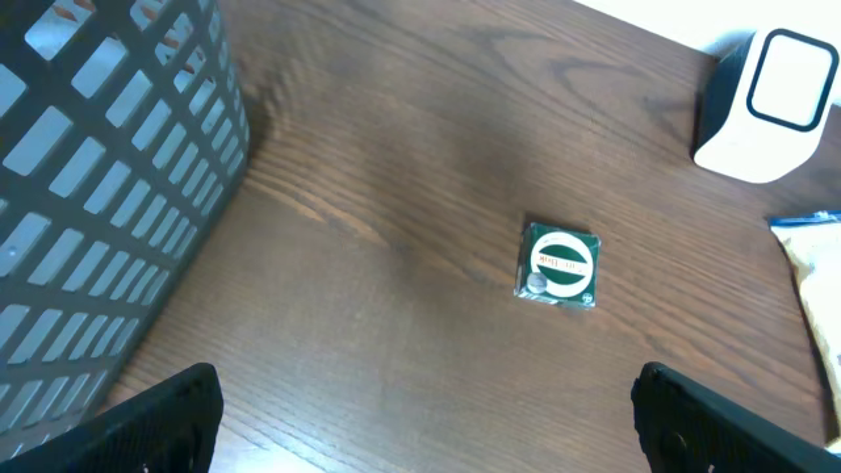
Query: How far from the tips of my gripper is the green Zam-Buk box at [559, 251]?
A) 29.6 cm B) 64.0 cm
Result: A
